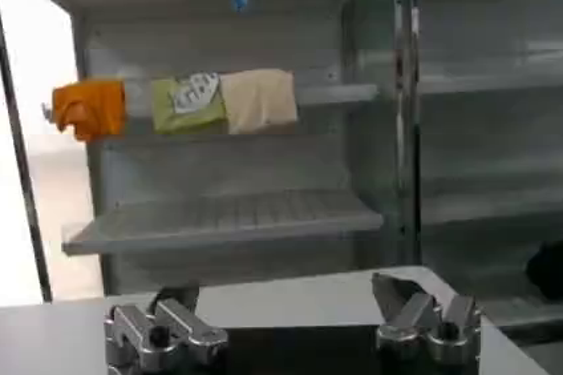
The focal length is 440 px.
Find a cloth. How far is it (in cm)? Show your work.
Location: (256, 89)
Opposite edges: (226, 105), (293, 95)
Size in pixels = sqrt((293 - 226)^2 + (105 - 95)^2) = 68 px
True size: about 18.0 cm
Depth = focal length * true size / size in pixels = 440 * 18.0 / 68 = 116.5 cm
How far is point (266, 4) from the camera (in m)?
1.48
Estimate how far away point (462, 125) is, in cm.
161.2
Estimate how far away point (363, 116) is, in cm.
140.3
